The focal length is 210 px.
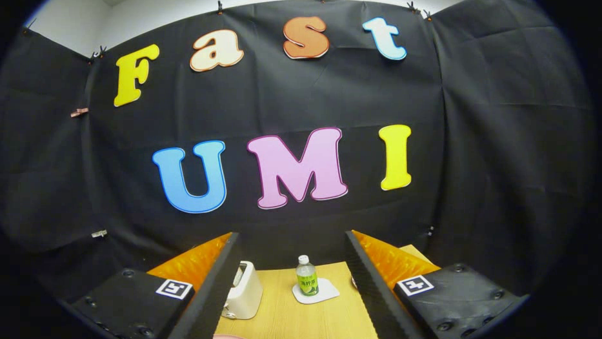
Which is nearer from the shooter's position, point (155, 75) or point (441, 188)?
point (155, 75)

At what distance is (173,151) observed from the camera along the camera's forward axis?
2.371ft

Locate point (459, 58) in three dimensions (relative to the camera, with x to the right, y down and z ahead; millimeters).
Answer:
(739, -556, 623)

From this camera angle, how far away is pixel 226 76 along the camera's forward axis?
68.2 cm

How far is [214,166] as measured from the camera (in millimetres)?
747

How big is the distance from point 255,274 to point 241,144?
530mm

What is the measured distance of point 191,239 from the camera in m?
0.805

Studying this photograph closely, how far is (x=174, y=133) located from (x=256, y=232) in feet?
1.818

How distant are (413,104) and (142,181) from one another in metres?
1.217

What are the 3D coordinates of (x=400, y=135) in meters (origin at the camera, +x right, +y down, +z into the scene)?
(0.402, -0.151, 0.778)

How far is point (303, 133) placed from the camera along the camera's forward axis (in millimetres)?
748

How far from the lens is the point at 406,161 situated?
80.1 cm

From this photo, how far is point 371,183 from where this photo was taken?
31.74 inches

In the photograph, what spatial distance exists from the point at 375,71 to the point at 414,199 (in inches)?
25.52

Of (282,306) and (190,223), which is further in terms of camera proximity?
(190,223)

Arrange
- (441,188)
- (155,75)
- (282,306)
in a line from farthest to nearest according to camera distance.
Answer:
(441,188)
(155,75)
(282,306)

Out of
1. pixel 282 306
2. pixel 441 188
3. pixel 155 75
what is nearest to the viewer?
pixel 282 306

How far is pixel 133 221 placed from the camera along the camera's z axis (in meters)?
0.770

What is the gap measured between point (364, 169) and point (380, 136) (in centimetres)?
16.0

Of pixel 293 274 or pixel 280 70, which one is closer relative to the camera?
pixel 280 70

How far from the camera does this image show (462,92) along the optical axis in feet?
2.207

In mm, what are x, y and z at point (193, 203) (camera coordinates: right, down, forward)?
(-431, 166, 772)

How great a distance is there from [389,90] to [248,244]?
92.7cm
